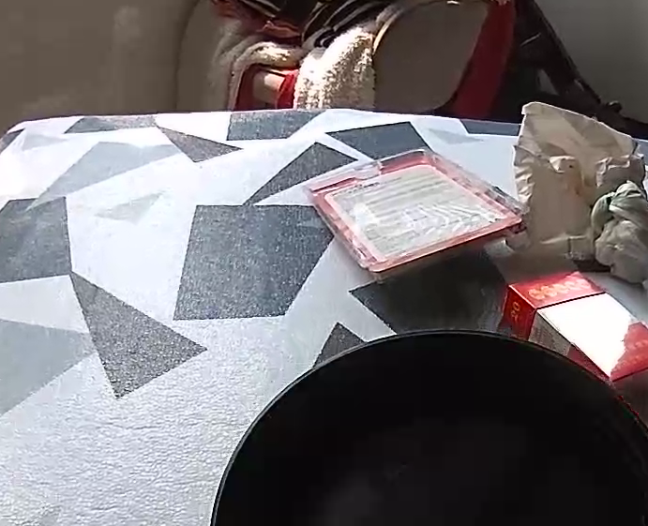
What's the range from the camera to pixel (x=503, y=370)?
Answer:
about 12.4 cm
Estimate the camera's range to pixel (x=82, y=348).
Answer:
about 29.4 cm
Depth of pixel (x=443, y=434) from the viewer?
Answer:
about 12.8 cm
